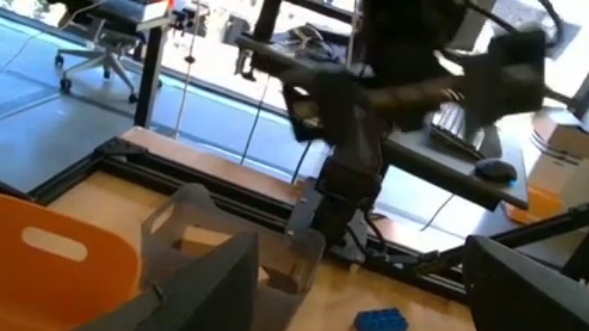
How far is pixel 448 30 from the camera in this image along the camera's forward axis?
362 millimetres

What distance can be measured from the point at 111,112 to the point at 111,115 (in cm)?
4.5

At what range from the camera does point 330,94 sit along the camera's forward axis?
1.134 ft

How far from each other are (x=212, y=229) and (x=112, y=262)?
0.205m

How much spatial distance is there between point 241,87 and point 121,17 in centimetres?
157.1

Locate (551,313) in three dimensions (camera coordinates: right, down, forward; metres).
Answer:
(0.041, 0.023, 0.068)

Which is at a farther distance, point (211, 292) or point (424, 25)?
point (424, 25)

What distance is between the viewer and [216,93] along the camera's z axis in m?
3.423

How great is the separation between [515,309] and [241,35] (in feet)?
3.828

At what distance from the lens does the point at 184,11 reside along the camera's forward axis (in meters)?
2.342

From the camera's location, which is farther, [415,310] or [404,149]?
[404,149]

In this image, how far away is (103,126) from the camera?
2710 mm

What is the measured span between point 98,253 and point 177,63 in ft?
9.985

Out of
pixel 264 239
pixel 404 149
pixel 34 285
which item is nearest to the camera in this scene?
pixel 34 285

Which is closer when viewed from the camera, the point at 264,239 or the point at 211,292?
the point at 211,292

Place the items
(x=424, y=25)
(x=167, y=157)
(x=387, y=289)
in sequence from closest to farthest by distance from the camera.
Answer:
(x=424, y=25), (x=387, y=289), (x=167, y=157)

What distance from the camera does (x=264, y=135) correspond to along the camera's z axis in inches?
121.41

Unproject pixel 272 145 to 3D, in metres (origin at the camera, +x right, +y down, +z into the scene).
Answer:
(-0.139, -0.132, 2.989)

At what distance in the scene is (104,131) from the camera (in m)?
2.681

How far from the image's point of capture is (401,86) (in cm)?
35.5

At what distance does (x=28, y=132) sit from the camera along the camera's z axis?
2424 millimetres

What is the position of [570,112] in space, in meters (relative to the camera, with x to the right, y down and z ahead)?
(2.182, -0.418, 3.458)

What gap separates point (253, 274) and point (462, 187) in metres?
1.007
